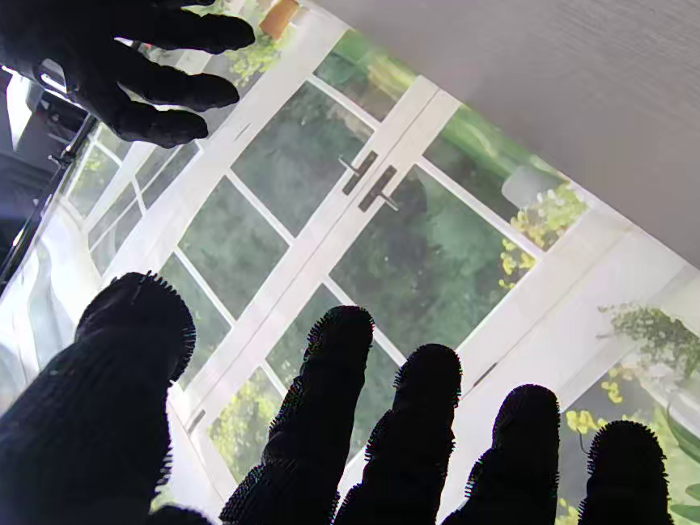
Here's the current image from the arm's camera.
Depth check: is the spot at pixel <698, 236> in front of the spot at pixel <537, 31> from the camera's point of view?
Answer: no
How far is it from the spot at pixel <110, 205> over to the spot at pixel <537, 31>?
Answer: 95 cm
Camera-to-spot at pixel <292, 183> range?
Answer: 69 cm
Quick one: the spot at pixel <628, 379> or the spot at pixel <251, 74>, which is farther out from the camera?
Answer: the spot at pixel <251, 74>
